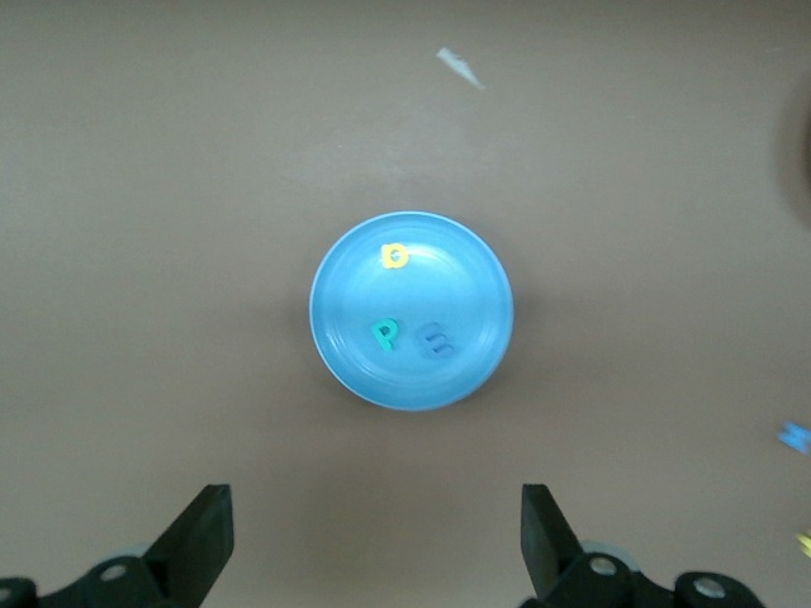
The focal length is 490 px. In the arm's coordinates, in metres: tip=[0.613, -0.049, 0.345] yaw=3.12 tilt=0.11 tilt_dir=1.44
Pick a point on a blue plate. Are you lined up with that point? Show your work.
Blue plate: at (412, 297)
Going straight down, the gripper lands at: (403, 306)
Error right in the image ≈ 0.010 m
Error up in the image ≈ 0.009 m
Image right, in the arm's axes = (cos(yaw), sin(yaw)) = (cos(3.12), sin(3.12)) = (-1.000, 0.022)
Image up, in the arm's axes = (-sin(yaw), cos(yaw)) = (-0.022, -1.000)
Move = error right × image right + error up × image up = 0.010 × (-1.000, 0.022) + 0.009 × (-0.022, -1.000) = (-0.010, -0.009) m
Target = tip + move = (0.613, -0.049) + (-0.010, -0.009) = (0.603, -0.058) m
Distance to move = √((-0.010)² + (-0.009)²) = 0.013 m
Lined up (within 0.02 m)? 0.013 < 0.02, so yes
